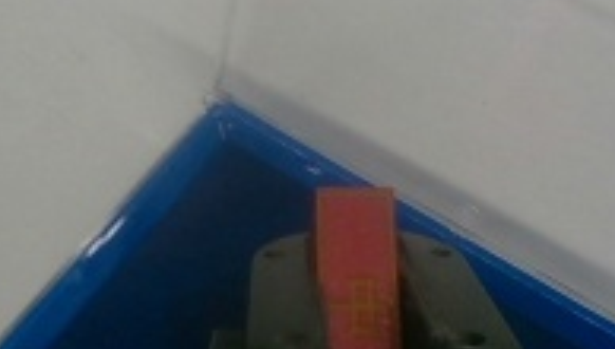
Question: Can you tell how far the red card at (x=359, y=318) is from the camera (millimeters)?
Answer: 89 millimeters

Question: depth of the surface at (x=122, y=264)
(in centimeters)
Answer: 15.0 centimeters

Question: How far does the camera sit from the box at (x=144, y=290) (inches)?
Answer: 5.8 inches

